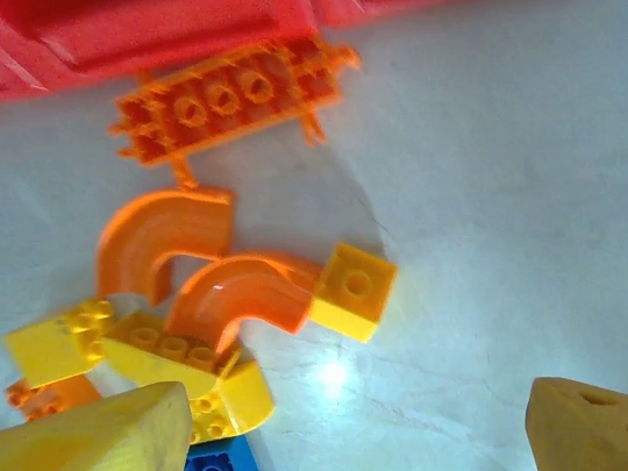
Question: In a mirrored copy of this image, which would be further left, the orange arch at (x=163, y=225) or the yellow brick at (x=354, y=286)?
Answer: the yellow brick

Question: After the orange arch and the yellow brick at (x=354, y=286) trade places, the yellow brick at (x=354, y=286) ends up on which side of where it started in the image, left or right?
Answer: left

